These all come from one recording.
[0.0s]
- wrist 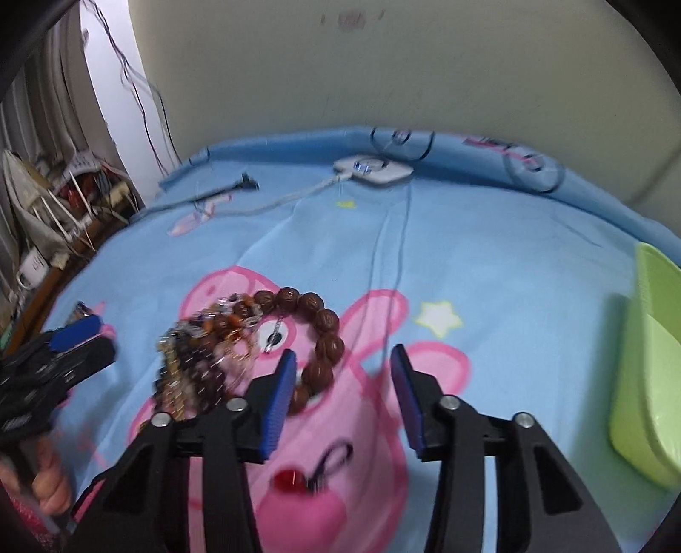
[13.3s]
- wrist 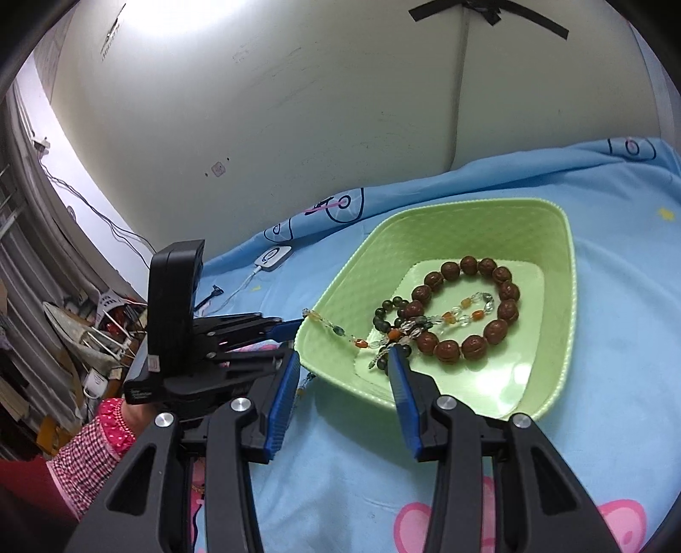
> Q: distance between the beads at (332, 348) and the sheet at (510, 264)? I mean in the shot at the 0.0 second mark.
14.6 centimeters.
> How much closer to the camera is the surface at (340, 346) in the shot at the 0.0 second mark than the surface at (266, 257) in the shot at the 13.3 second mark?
34.3 centimeters.
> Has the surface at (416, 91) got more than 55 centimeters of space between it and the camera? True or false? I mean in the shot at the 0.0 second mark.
False.
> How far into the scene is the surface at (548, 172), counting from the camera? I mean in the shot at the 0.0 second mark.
18.8 centimeters.
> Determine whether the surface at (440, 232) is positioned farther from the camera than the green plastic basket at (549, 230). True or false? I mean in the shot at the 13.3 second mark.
True.
